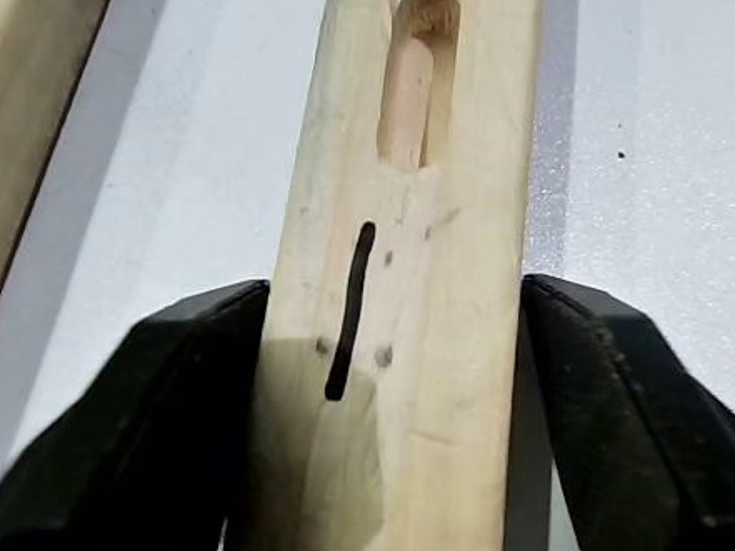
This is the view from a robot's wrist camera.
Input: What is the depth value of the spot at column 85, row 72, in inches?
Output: I'd estimate 5.1 in.
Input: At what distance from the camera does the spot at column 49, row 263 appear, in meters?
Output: It's roughly 0.120 m from the lens.
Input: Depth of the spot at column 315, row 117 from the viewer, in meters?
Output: The depth is 0.092 m.
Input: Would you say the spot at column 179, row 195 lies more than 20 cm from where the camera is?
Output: no
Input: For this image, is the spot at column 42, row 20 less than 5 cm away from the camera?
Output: no
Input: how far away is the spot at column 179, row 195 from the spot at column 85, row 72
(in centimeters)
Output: Approximately 4.2 cm.
